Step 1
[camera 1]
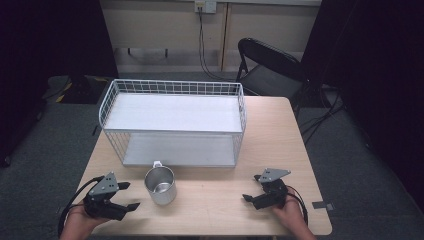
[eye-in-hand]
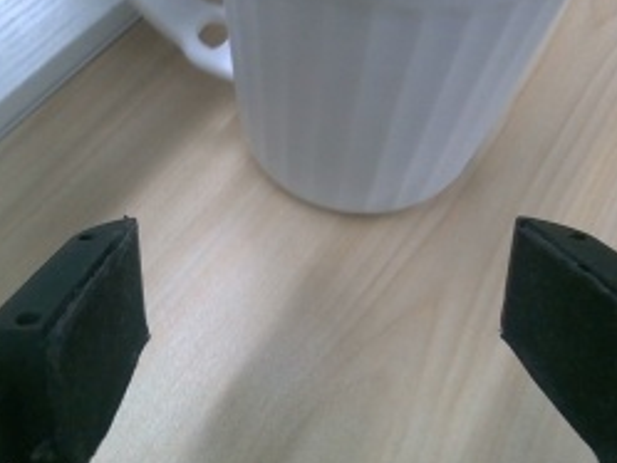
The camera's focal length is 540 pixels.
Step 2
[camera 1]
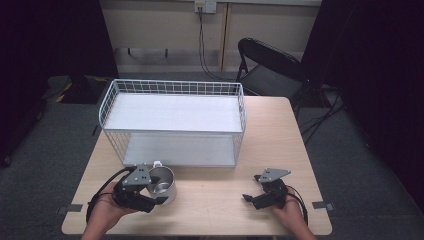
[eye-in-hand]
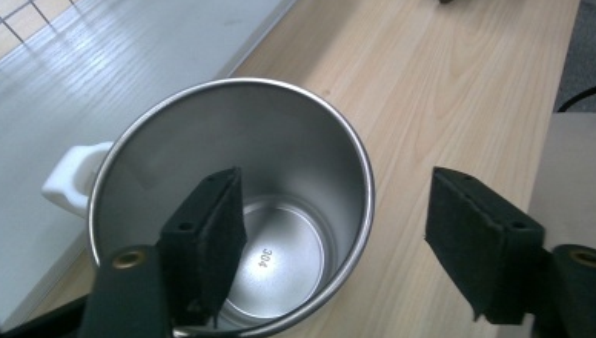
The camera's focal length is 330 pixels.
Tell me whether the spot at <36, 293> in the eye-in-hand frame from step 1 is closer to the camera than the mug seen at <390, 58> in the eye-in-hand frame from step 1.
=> yes
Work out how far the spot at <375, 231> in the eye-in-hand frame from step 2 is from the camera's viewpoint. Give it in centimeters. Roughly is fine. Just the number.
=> 20
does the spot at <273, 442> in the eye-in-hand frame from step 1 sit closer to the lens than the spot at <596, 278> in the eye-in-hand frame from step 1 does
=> no
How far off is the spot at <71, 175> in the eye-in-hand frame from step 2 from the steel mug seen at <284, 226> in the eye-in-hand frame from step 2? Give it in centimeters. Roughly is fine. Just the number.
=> 11
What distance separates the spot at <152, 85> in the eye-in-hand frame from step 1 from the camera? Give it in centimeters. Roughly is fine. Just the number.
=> 19
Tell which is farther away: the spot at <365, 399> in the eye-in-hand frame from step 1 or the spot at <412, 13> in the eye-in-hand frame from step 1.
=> spot at <365, 399> in the eye-in-hand frame from step 1
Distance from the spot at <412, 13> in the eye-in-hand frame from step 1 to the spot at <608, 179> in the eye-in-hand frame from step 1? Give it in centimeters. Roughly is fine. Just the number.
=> 13
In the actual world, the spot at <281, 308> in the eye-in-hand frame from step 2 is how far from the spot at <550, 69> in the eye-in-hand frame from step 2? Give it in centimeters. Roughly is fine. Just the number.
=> 27
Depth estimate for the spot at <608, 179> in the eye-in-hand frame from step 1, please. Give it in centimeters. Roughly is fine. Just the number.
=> 19
